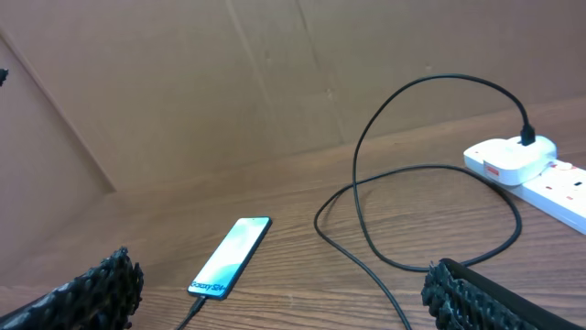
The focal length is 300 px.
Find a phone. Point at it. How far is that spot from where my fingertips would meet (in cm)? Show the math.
Where the fingertips would meet: at (289, 273), depth ~ 9.5 cm
Phone: at (214, 280), depth ~ 43.0 cm
Forward = object depth - fingertip depth = 43.0 - 9.5 = 33.5 cm
Right of the fingertips ~ -11.0 cm
Down from the fingertips ~ 13.5 cm
Distance = sqrt(forward**2 + right**2 + down**2) = sqrt(33.5**2 + (-11.0)**2 + 13.5**2) = 37.8 cm
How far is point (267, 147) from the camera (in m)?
0.739
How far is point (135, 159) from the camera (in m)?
0.906
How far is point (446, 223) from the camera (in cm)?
37.1
